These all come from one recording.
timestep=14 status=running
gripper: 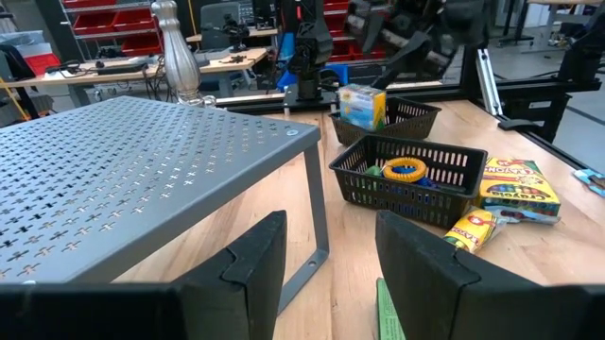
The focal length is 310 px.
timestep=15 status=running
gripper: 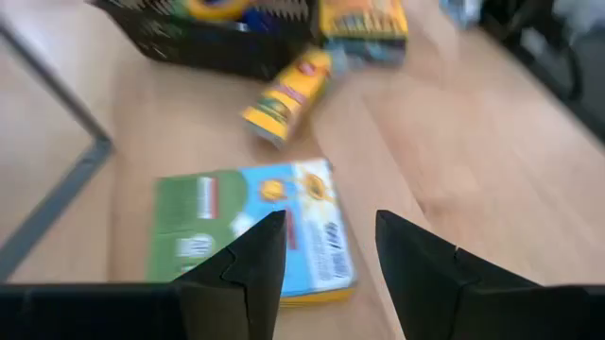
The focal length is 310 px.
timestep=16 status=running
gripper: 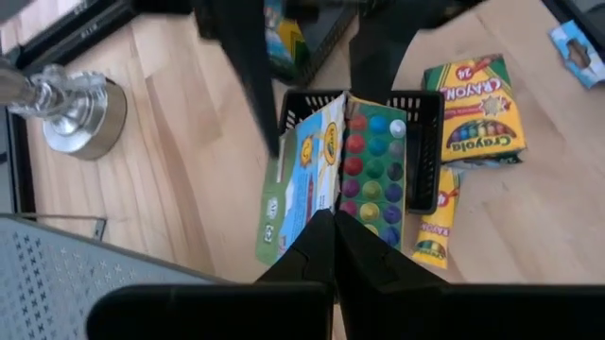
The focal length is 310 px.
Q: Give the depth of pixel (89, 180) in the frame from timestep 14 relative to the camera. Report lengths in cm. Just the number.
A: 20.1
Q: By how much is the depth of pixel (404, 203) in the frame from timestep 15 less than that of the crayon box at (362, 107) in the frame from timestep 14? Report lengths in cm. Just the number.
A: 28.2
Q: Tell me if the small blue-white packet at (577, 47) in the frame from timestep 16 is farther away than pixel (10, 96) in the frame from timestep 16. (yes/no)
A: no
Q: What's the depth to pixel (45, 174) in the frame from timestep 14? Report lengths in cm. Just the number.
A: 21.5
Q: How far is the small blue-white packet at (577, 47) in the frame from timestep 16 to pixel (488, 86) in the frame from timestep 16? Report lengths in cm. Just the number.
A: 9.3
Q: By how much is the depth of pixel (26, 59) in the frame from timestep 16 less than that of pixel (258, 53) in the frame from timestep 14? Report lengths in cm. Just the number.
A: 168.2
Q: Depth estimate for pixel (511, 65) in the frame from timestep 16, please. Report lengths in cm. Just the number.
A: 31.1
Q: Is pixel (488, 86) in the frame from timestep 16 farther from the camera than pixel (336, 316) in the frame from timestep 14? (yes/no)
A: yes
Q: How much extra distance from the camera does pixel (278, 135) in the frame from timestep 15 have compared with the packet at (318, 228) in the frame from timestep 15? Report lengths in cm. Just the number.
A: 3.6
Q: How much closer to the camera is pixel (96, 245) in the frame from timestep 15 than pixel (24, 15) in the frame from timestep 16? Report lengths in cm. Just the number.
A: 40.9
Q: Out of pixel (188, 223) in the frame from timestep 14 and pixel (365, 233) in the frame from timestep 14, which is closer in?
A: pixel (188, 223) in the frame from timestep 14
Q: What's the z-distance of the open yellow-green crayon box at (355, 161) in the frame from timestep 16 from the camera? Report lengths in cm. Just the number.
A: 11.5
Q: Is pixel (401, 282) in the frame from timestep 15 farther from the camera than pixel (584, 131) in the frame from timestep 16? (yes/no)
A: no
